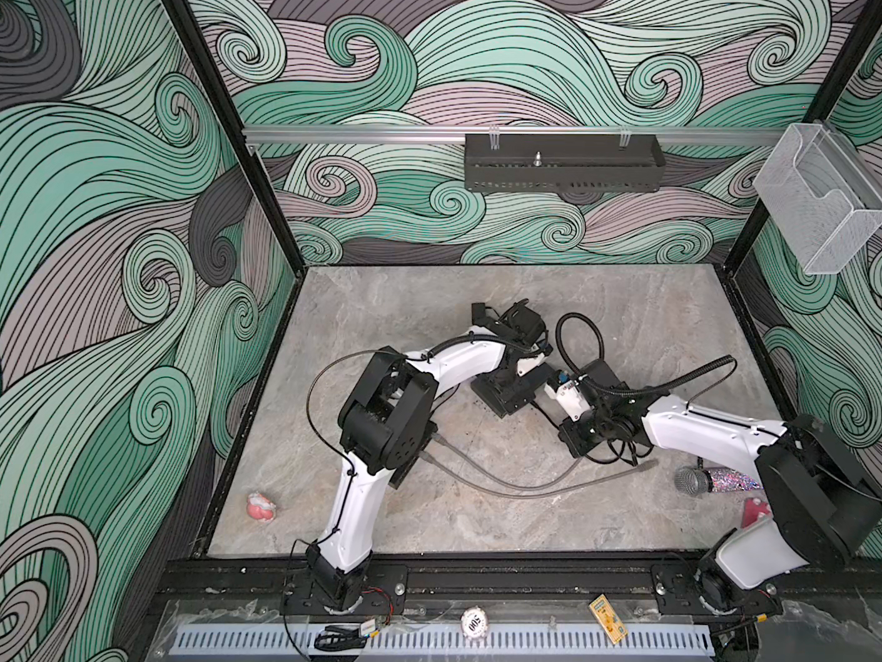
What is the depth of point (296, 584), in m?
0.747
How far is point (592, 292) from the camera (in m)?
1.194
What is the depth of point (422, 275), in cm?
123.2
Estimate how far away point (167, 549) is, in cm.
77.5
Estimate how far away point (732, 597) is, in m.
0.649
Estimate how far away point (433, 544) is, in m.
0.800
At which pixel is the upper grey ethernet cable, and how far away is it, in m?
(480, 466), 0.886 m
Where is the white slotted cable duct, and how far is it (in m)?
(484, 639), 0.706 m
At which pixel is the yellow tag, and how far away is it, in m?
(617, 629), 0.701 m
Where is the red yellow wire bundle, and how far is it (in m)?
(391, 610), 0.720 m
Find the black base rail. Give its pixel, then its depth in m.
(383, 587), 0.754 m
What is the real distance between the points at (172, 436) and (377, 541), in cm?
40.4
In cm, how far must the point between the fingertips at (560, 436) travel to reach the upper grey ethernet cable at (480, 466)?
16.9
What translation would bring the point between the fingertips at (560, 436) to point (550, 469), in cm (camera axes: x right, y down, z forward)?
-2.2, 6.1, -1.4
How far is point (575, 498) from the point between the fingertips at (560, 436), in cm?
11.5
